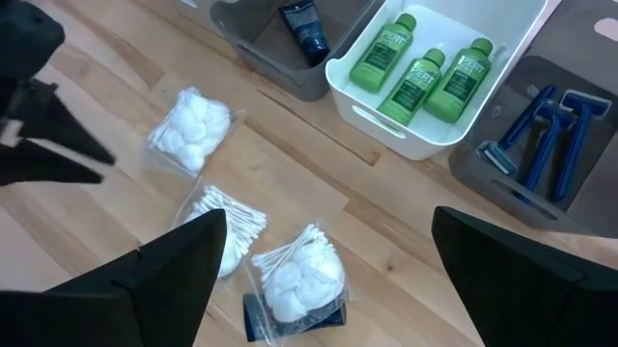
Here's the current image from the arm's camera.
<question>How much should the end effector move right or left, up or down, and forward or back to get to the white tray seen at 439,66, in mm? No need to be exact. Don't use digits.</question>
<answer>One hundred thirty-four millimetres right, forty-two millimetres up, two hundred sixty-seven millimetres forward.</answer>
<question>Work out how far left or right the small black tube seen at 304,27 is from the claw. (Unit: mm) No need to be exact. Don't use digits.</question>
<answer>Fifteen millimetres left.</answer>
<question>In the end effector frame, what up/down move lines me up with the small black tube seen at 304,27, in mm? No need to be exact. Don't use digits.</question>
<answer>Eighty-five millimetres up.</answer>
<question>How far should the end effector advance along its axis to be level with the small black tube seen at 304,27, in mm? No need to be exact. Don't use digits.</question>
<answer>Three hundred nine millimetres.</answer>
